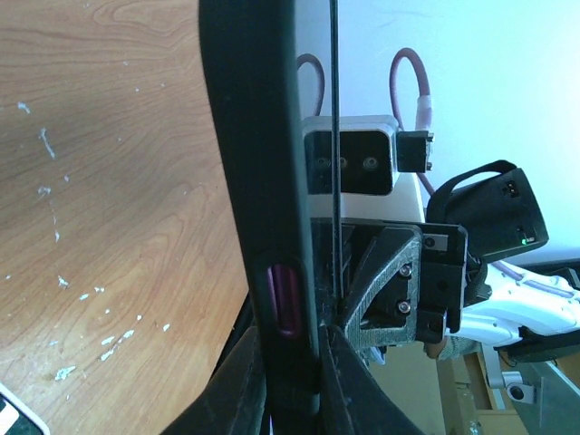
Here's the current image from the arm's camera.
Question: Can you tell if the spot at [377, 257] is more than 30 centimeters away from the camera?
Answer: no

Question: camera to the spot at [439, 233] longer than camera to the spot at [100, 189]?
Answer: no

Question: Distance from camera to the spot at [488, 204]: does it exceed 20 centimeters?
Answer: yes

Question: distance from camera to the spot at [18, 120] (cm)? Just the number.
Answer: 21

Question: If I'm looking through this camera, how far away is the spot at [163, 403] (cm)? Just the number.
Answer: 28

Question: what is distance of the spot at [164, 337] to the camera
In cm, please. Just the number.
Answer: 29

